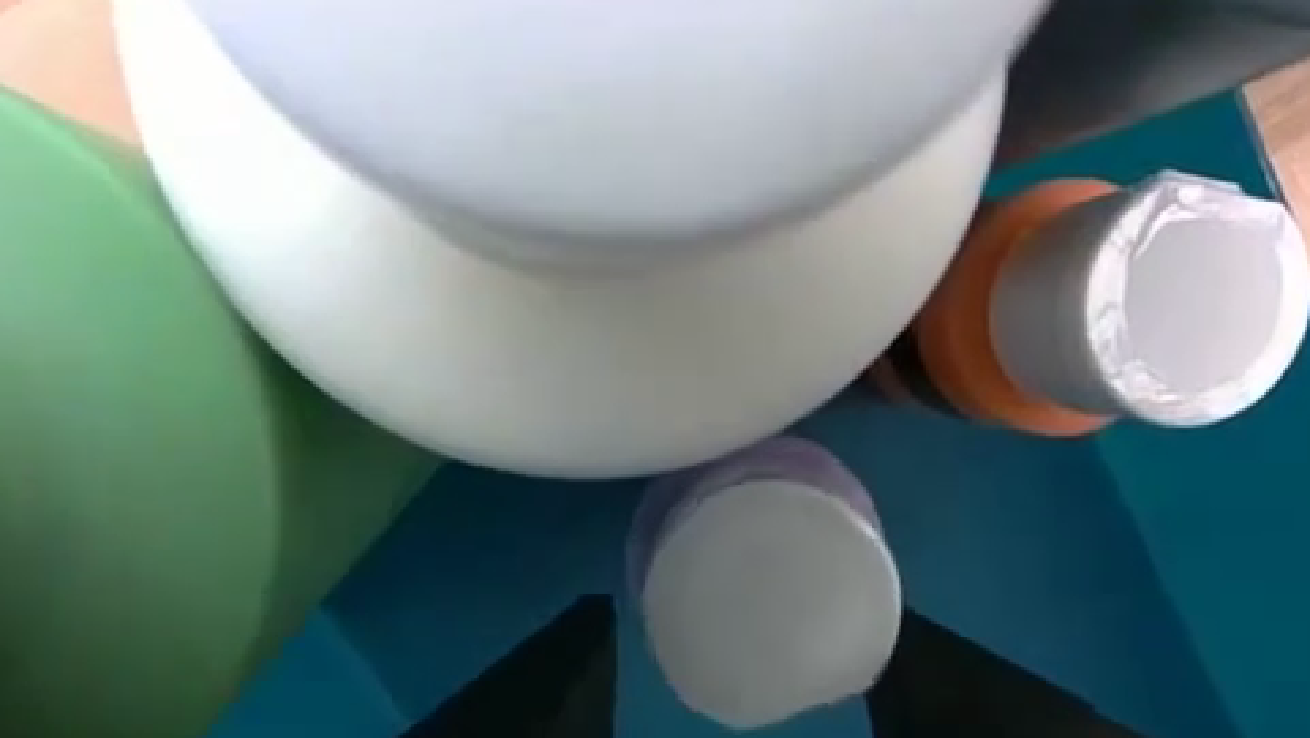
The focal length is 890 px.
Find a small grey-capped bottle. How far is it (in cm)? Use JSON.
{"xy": [766, 589], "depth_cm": 8.8}
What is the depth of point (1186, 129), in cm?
13.3
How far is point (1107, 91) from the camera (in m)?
0.073
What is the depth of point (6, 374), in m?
0.047
